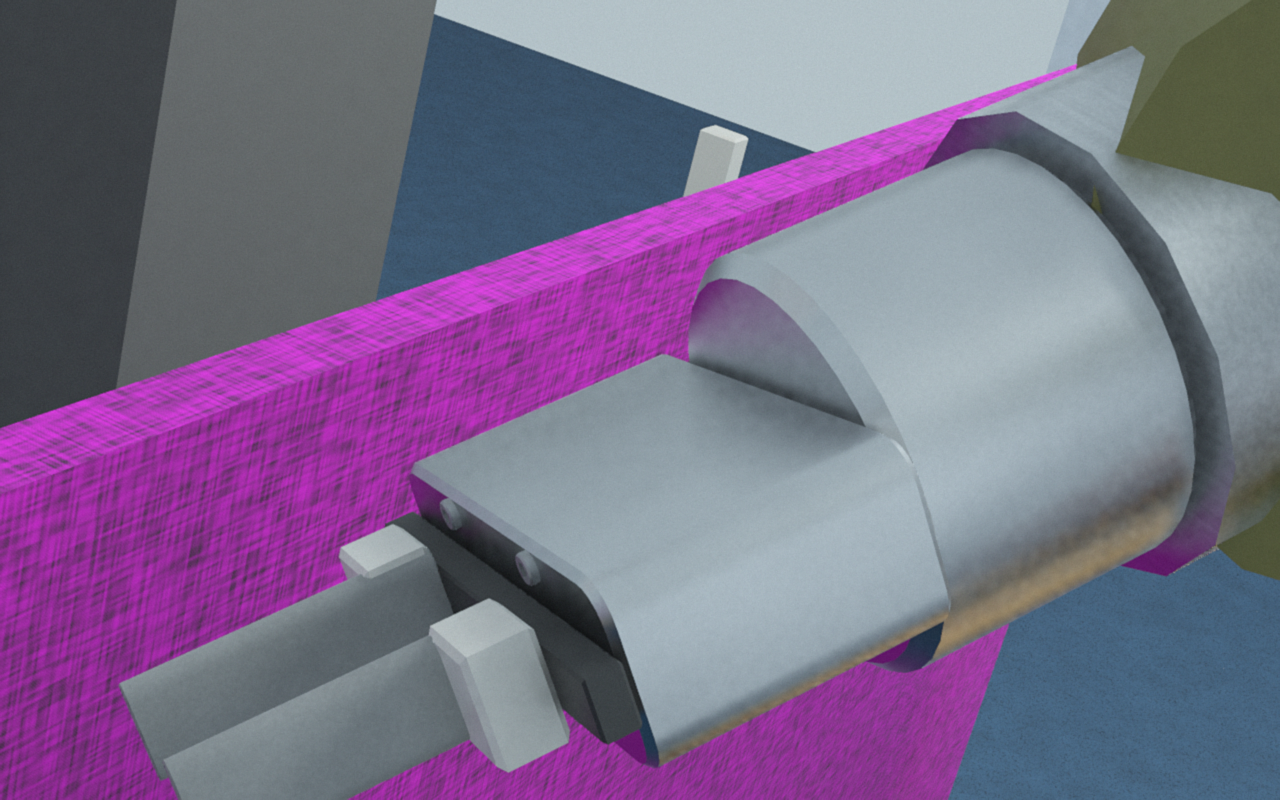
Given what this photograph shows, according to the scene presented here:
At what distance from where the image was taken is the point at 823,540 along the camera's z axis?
273 millimetres

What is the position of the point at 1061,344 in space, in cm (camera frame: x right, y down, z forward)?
(6.1, -0.8, 29.5)

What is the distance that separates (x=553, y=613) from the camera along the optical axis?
28.5cm

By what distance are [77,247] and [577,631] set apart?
61.58 inches

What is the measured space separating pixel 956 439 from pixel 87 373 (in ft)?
5.210

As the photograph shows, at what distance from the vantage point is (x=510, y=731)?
27.3 centimetres

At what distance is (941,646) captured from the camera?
30.5 cm

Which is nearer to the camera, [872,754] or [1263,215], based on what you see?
[1263,215]

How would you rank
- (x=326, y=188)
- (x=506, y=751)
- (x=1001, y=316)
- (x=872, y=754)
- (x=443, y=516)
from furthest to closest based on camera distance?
(x=326, y=188) → (x=872, y=754) → (x=443, y=516) → (x=1001, y=316) → (x=506, y=751)

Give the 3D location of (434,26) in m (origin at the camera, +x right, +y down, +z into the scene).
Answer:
(-0.585, -1.064, 5.805)

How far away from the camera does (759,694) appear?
0.274 meters

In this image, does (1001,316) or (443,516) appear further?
(443,516)

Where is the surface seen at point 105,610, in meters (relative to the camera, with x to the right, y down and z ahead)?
(-0.114, 0.045, 0.435)

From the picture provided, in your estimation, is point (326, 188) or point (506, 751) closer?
point (506, 751)

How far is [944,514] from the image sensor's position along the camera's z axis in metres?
0.289

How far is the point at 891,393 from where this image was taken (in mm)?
287

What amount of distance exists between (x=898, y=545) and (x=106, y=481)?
201mm

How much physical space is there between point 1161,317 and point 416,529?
0.122 m

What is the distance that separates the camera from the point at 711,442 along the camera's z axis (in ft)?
0.980

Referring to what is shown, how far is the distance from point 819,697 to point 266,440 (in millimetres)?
636

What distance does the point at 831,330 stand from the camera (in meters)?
0.291

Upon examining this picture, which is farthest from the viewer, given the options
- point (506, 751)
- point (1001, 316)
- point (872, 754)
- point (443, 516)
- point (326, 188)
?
point (326, 188)

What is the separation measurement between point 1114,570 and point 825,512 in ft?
10.457
